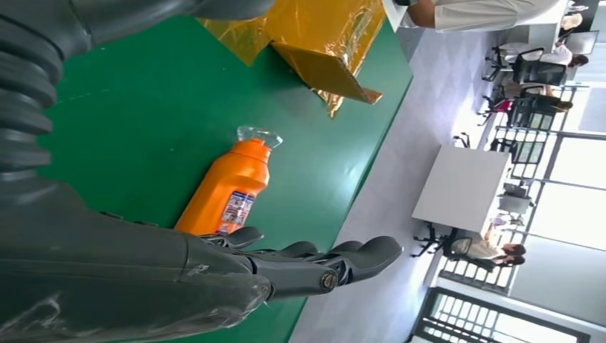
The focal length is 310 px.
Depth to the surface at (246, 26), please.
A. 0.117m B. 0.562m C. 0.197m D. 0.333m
D
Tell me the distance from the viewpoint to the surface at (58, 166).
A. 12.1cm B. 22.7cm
B
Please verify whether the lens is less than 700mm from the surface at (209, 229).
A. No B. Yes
B
